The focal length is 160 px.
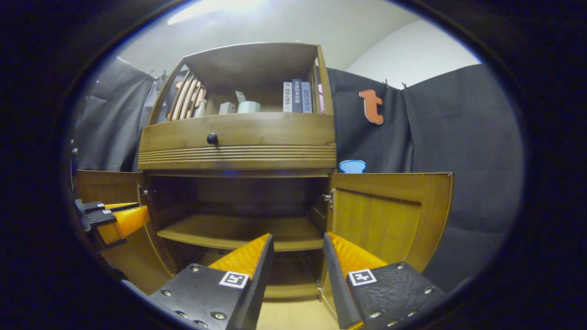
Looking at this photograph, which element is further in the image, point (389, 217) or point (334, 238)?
point (389, 217)

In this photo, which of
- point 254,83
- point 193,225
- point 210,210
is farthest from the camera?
point 254,83

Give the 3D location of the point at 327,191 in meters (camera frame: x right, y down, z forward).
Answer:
(0.087, 0.076, 0.378)

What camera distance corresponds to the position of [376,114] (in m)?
0.972

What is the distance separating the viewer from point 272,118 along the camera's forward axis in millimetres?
333

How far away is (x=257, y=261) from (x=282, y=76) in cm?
82.2

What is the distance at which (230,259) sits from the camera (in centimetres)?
8.6

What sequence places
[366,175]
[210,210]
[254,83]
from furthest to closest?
1. [254,83]
2. [210,210]
3. [366,175]

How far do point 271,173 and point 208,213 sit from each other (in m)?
0.416

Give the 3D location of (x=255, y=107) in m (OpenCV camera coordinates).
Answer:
(-0.134, -0.235, 0.498)

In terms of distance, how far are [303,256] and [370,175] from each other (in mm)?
681

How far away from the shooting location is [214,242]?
1.035 ft

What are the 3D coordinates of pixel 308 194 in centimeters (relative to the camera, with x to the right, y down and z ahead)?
(5.9, 13.5, 59.6)

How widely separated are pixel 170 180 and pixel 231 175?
31.1 centimetres

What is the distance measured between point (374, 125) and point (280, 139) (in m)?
0.914

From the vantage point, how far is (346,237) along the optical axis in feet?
0.882

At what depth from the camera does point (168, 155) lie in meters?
0.280

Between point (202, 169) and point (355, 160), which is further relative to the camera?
point (355, 160)

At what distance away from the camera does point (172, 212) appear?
0.385 meters

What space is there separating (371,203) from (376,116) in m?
1.031

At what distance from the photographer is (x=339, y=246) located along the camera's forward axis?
0.105 meters

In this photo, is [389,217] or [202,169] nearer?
[389,217]

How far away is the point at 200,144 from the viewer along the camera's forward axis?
30.0cm
